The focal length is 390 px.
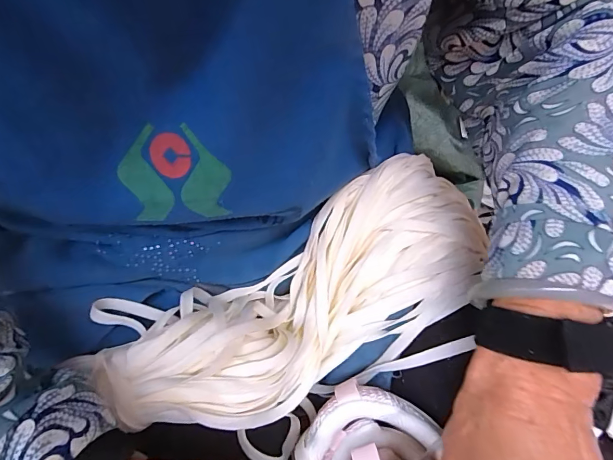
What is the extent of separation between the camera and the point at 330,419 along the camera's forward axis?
0.821 feet

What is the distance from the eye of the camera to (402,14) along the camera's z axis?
199 millimetres

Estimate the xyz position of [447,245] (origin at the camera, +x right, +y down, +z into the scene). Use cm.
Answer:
(10.3, 1.2, 28.7)

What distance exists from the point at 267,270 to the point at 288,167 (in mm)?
110

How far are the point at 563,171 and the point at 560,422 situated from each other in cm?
11.7

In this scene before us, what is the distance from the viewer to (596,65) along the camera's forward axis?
19.3cm

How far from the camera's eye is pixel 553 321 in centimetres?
17.9

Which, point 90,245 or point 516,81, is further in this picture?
point 90,245

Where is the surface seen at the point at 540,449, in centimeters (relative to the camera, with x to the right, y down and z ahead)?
(10.0, 9.3, 16.7)

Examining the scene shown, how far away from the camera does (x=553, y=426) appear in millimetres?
173

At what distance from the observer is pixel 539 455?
0.166m

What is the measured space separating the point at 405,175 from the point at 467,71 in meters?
0.083

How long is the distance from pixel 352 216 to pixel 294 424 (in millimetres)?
165

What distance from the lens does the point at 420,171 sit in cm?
31.6

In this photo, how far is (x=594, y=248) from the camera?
18.2 centimetres

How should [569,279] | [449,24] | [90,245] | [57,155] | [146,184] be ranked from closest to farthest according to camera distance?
1. [569,279]
2. [57,155]
3. [146,184]
4. [449,24]
5. [90,245]

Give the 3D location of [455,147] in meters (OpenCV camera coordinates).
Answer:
(0.203, -0.113, 0.536)

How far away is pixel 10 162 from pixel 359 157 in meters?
0.206

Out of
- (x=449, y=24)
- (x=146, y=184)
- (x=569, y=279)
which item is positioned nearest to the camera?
(x=569, y=279)

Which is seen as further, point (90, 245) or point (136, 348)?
point (90, 245)

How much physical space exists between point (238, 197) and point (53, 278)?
0.530 ft

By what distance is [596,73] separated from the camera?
7.62 inches

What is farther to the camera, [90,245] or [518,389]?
[90,245]
